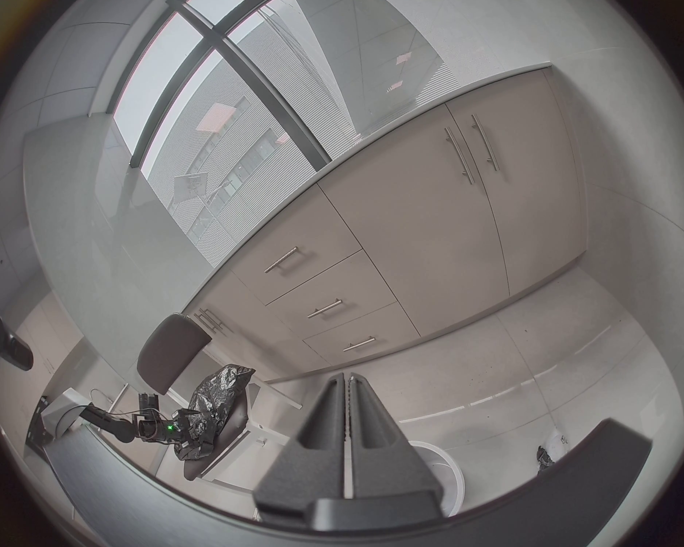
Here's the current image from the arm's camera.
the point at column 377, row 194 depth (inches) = 18
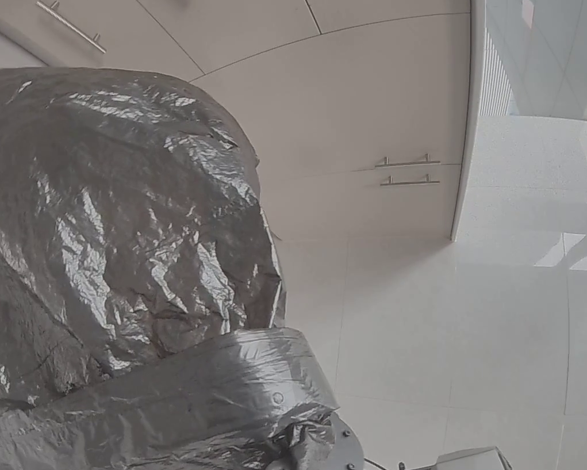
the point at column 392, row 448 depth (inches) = 30
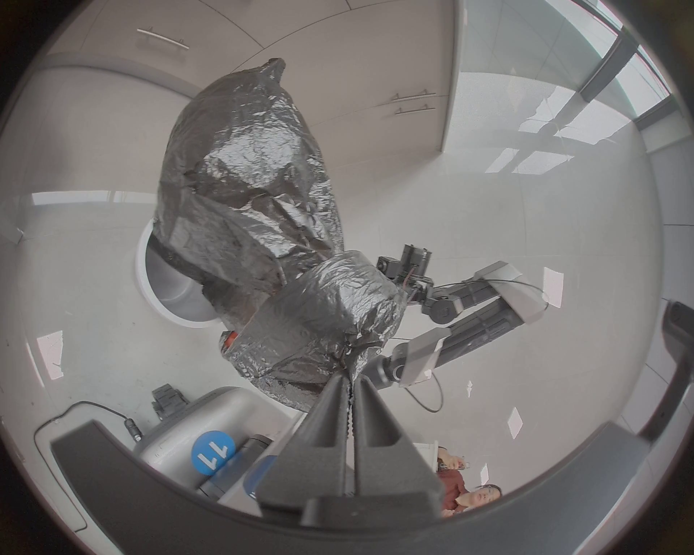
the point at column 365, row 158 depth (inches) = 37
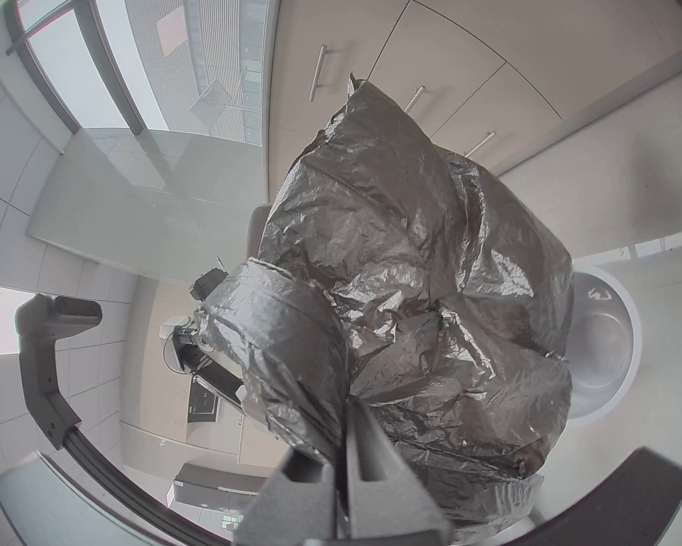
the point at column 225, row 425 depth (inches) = 75
